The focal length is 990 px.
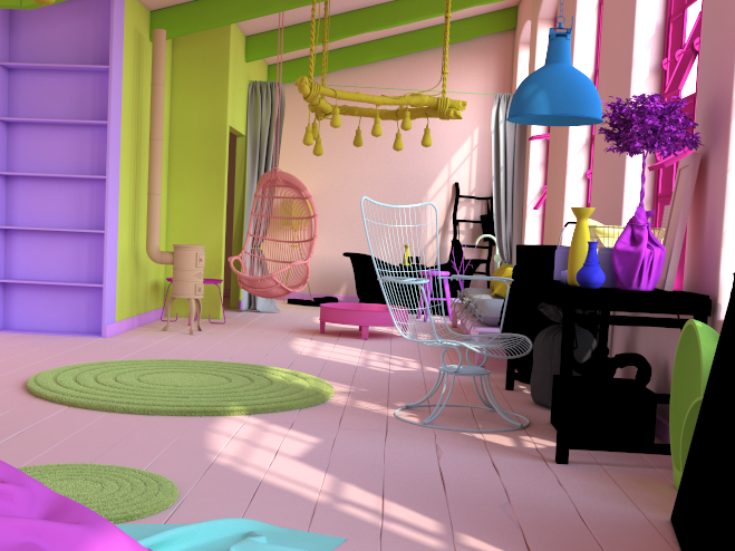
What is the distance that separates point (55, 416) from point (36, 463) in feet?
3.32

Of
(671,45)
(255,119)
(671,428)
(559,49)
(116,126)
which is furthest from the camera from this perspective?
(255,119)

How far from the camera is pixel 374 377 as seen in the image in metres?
7.02

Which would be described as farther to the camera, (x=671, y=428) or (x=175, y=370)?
(x=175, y=370)

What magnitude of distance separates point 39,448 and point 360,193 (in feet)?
32.1

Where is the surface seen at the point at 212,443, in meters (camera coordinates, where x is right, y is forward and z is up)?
(-0.74, 4.65, -0.80)

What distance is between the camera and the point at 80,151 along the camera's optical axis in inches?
342

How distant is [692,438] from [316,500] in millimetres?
1428

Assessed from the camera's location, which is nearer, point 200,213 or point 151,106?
point 151,106

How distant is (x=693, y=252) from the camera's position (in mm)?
5015

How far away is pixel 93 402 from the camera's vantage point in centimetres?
532

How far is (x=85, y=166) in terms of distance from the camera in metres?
8.69

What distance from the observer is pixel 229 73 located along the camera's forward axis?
10571 mm

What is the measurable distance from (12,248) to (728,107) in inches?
251

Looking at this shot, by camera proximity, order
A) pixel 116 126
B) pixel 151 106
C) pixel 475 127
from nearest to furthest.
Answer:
pixel 116 126, pixel 151 106, pixel 475 127

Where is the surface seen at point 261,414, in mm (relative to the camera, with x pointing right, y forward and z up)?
(-586, 5423, -767)

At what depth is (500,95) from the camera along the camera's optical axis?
1192cm

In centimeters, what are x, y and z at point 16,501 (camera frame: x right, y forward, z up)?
(-87, 238, -56)

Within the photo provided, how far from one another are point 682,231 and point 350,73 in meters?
9.42

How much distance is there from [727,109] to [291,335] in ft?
18.4

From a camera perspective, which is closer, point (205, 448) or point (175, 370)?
point (205, 448)

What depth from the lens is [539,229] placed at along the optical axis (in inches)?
455

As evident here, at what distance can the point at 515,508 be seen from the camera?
3832mm
